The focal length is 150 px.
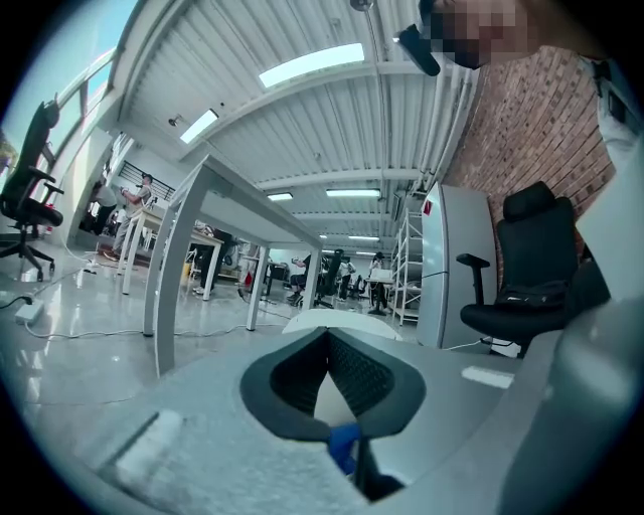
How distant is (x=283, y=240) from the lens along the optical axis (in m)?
1.095

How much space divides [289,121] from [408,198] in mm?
2741

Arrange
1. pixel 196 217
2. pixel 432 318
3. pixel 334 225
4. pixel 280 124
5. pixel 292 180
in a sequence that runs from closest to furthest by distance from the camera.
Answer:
pixel 196 217, pixel 432 318, pixel 280 124, pixel 292 180, pixel 334 225

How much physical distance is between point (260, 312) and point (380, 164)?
3.201 metres

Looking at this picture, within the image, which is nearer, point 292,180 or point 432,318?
point 432,318

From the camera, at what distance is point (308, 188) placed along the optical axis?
381.4cm

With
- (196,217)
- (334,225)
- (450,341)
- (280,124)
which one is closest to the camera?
(196,217)

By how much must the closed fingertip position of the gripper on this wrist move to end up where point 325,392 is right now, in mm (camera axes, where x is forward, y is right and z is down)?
(403, -6, 548)

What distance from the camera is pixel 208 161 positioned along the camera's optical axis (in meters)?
0.332

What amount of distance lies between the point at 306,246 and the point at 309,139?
2358 millimetres

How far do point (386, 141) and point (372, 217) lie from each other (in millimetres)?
2380

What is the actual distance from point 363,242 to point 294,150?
3350 millimetres

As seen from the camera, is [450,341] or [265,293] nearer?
[450,341]

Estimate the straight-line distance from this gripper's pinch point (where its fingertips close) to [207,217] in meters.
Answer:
0.987

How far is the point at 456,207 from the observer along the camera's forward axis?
1.039m

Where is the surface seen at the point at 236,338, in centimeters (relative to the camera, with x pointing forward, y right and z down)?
(83.6, -57.5, 56.6)

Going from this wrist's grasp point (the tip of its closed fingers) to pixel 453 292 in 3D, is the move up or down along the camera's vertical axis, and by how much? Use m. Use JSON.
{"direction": "down", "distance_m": 0.242}

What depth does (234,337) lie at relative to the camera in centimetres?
84.4

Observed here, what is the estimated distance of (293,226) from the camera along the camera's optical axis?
71.4 cm

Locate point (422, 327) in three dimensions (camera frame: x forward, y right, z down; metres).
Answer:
(1.178, 0.892, 0.694)

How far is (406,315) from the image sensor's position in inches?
81.94

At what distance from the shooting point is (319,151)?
2592 millimetres

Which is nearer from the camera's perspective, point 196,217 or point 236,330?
point 196,217

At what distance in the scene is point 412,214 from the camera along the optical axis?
241.1cm

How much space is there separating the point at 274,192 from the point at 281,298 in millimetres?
2924

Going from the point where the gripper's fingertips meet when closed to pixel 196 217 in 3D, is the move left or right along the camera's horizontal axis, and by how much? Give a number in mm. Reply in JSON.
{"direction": "left", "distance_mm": 363}

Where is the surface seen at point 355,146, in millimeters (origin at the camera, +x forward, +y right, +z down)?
(2343, 541, -1871)
